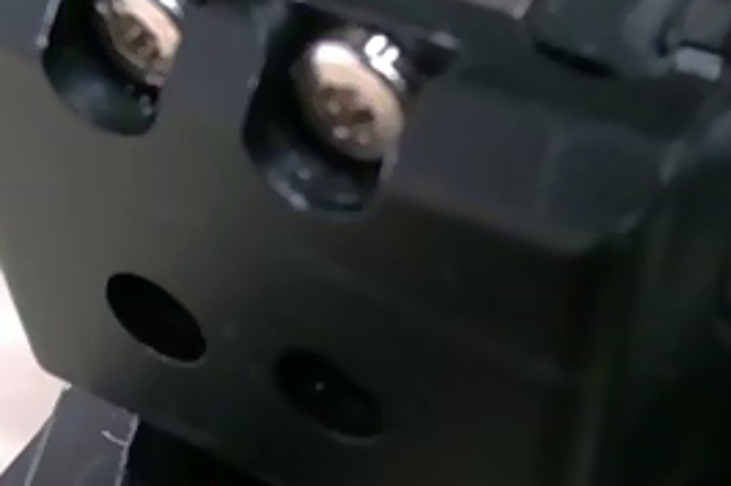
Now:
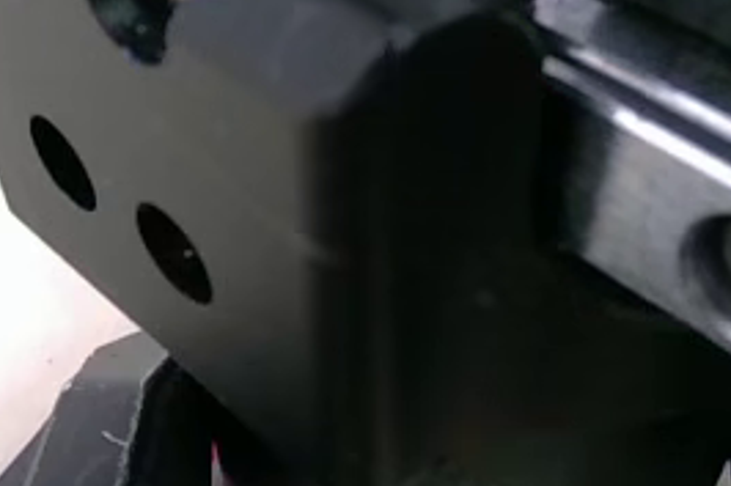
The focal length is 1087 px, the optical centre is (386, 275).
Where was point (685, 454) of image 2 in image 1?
on the gripper
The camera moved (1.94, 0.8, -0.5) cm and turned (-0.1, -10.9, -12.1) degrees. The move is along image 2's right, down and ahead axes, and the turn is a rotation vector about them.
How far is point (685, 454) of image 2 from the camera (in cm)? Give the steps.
Same point in image 1: it moves with the camera, so can't triangulate
Estimated depth ~ 7.1 cm
